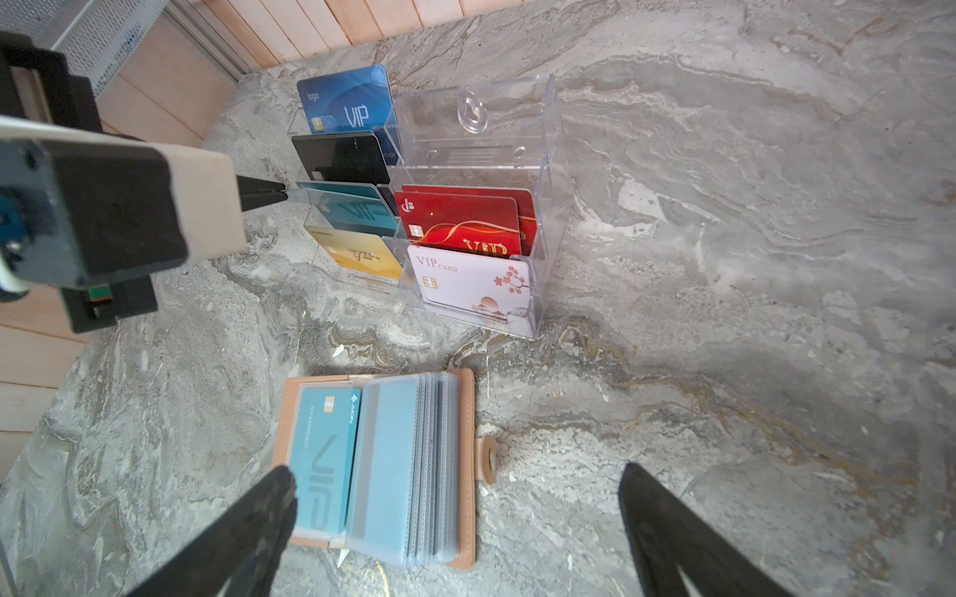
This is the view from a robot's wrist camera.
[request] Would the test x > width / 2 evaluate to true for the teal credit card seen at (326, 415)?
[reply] no
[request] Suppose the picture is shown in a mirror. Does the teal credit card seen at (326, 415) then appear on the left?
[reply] no
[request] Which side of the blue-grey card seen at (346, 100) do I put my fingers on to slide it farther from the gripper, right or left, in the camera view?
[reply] right
